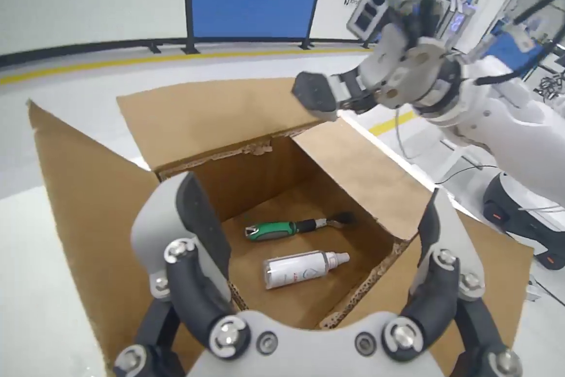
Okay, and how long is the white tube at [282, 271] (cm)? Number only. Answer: 13.8
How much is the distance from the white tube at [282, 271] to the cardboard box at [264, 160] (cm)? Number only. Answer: 16.9
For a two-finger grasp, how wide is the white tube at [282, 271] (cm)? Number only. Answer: 3.9
